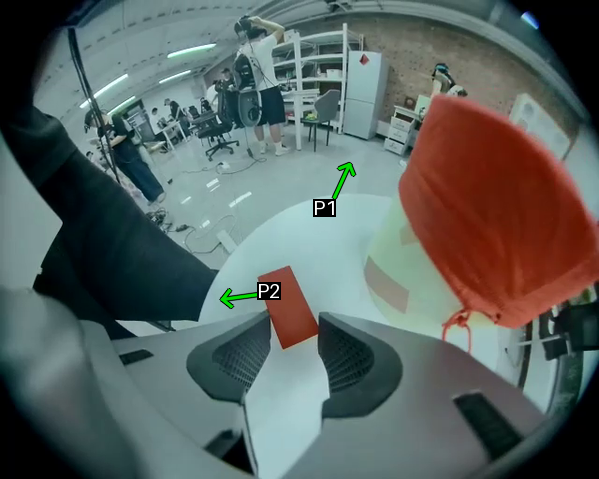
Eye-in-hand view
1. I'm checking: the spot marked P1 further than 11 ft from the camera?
No
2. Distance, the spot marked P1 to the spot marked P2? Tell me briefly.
5.9 ft or so.
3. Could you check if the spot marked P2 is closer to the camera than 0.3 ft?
No
